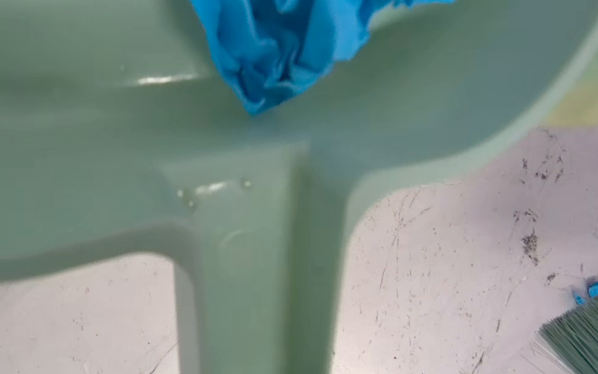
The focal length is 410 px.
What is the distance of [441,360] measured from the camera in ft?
1.372

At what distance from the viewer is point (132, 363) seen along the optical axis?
332 millimetres

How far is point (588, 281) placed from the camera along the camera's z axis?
462 mm

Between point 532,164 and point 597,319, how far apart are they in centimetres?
16.7

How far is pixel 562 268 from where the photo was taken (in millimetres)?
453

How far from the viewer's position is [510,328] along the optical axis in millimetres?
438

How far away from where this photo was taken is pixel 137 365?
333mm

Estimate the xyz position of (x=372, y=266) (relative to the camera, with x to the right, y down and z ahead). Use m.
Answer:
(0.059, 0.066, 0.396)

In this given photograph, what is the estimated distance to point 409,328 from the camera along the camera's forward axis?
40.8cm

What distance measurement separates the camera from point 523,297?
442mm

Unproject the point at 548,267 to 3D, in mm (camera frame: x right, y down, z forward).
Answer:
(219, 69, 449)

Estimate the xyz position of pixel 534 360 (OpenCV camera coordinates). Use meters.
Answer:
(0.205, 0.148, 0.446)

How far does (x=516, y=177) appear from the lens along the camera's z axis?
437mm
